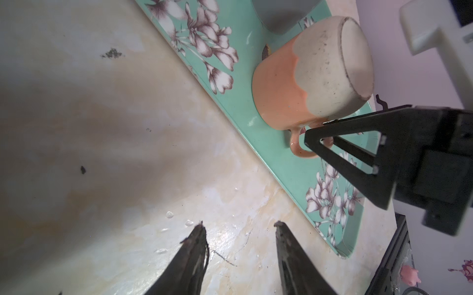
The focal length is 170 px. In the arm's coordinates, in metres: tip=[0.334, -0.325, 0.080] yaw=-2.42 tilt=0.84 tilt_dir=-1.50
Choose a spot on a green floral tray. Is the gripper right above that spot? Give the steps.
Green floral tray: pixel (268, 148)
Going straight down, the gripper lands at: (195, 211)
Gap right in the picture: about 0.088 m
Gap up in the picture: about 0.059 m
Picture right, in the arm's axes = (cos(yaw), sin(yaw)) = (cos(-2.42), sin(-2.42)) = (-0.751, -0.661)
Picture up, in the arm's axes = (-sin(yaw), cos(yaw)) = (0.661, -0.751)
Move = gap right * picture right + gap up * picture up = 0.088 * (-0.751, -0.661) + 0.059 * (0.661, -0.751) = (-0.027, -0.102) m
Goal = tip + move = (0.334, -0.325) + (-0.027, -0.102) = (0.307, -0.427) m
Length of the move = sqrt((-0.027)^2 + (-0.102)^2) = 0.106 m
Lined up (within 0.02 m)? 0.106 >= 0.02, so no
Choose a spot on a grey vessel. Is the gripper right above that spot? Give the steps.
Grey vessel: pixel (284, 15)
Going straight down, the gripper lands at: (195, 211)
Gap right in the picture: about 0.090 m
Gap up in the picture: about 0.211 m
Picture right, in the arm's axes = (cos(yaw), sin(yaw)) = (cos(-2.42), sin(-2.42)) = (-0.751, -0.661)
Picture up, in the arm's axes = (-sin(yaw), cos(yaw)) = (0.661, -0.751)
Move = gap right * picture right + gap up * picture up = 0.090 * (-0.751, -0.661) + 0.211 * (0.661, -0.751) = (0.072, -0.218) m
Goal = tip + move = (0.334, -0.325) + (0.072, -0.218) = (0.406, -0.543) m
Length of the move = sqrt(0.072^2 + (-0.218)^2) = 0.230 m
Lined up (within 0.02 m)? 0.230 >= 0.02, so no
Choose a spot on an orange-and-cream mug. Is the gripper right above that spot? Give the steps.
Orange-and-cream mug: pixel (307, 74)
Going straight down, the gripper lands at: (195, 211)
Gap right in the picture: about 0.068 m
Gap up in the picture: about 0.112 m
Picture right, in the arm's axes = (cos(yaw), sin(yaw)) = (cos(-2.42), sin(-2.42)) = (-0.751, -0.661)
Picture up, in the arm's axes = (-sin(yaw), cos(yaw)) = (0.661, -0.751)
Move = gap right * picture right + gap up * picture up = 0.068 * (-0.751, -0.661) + 0.112 * (0.661, -0.751) = (0.023, -0.129) m
Goal = tip + move = (0.334, -0.325) + (0.023, -0.129) = (0.357, -0.454) m
Length of the move = sqrt(0.023^2 + (-0.129)^2) = 0.131 m
Lined up (within 0.02 m)? 0.131 >= 0.02, so no
